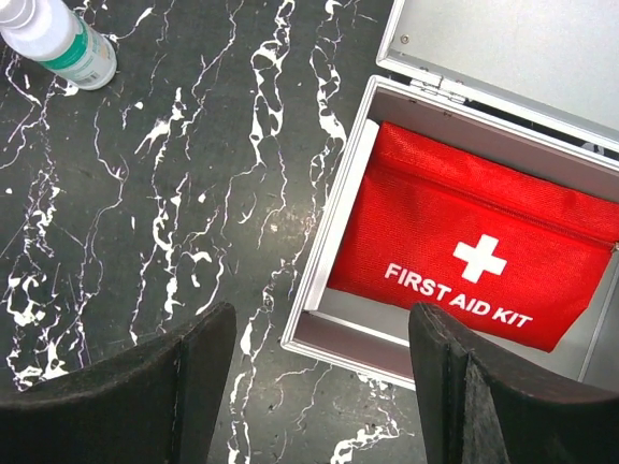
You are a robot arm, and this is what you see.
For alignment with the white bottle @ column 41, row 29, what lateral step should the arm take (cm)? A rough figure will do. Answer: 18 cm to the left
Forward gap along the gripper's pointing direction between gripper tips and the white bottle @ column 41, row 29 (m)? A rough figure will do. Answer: 0.21 m
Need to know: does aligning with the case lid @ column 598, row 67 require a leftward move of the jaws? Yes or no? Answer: No
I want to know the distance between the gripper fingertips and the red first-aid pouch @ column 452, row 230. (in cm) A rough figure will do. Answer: 18 cm
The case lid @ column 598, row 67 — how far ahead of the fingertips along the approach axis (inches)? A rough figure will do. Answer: 6 in
